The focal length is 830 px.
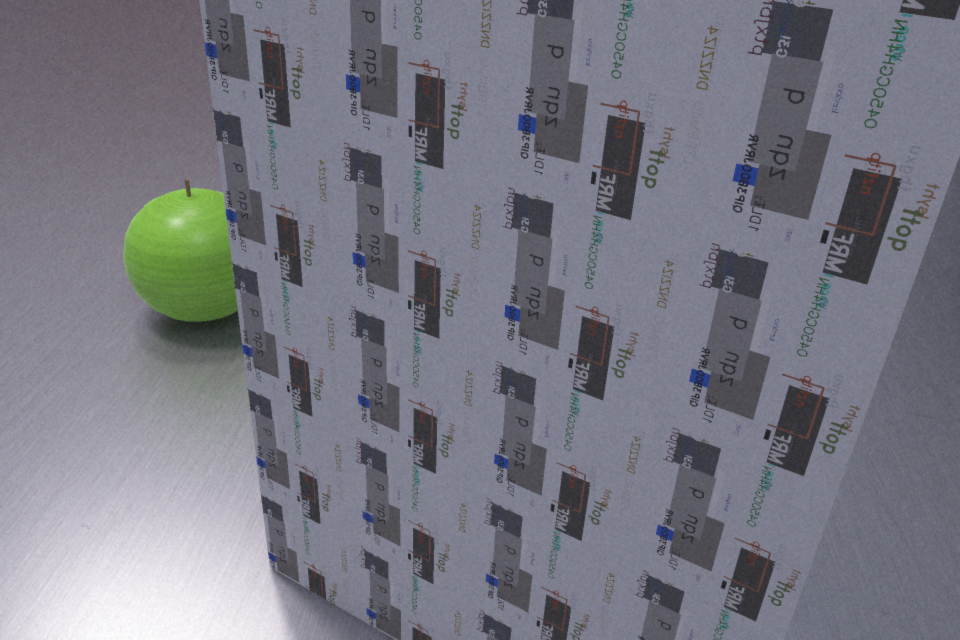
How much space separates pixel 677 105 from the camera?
170 mm

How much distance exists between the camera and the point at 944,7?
13.9 cm

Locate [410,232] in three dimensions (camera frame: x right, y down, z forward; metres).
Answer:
(-0.019, -0.024, 0.224)

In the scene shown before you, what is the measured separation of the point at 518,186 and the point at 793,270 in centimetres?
6.6

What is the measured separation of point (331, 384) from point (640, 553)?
11.0cm

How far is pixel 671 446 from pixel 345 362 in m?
0.107

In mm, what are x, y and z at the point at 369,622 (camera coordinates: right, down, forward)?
(-43, 117, 322)

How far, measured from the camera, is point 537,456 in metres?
0.235

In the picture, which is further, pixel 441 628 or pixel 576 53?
pixel 441 628

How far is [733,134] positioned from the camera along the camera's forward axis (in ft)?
0.547

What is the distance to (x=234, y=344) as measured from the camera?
486mm

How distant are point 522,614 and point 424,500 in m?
0.049

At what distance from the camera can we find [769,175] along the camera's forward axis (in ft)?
0.547

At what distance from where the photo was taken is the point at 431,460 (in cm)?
26.0

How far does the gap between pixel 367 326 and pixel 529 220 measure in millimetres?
71

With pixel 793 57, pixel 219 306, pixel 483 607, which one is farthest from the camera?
pixel 219 306

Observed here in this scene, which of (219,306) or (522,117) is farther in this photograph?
(219,306)

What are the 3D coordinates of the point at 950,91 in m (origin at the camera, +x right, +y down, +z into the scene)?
(0.082, -0.040, 0.144)

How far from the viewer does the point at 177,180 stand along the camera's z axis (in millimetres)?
691

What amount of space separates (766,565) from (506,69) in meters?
0.138

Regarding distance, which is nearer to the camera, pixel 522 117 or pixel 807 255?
pixel 807 255

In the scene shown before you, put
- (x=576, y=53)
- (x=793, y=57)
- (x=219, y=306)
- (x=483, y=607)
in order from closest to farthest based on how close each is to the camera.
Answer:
(x=793, y=57) < (x=576, y=53) < (x=483, y=607) < (x=219, y=306)

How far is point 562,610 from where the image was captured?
258mm
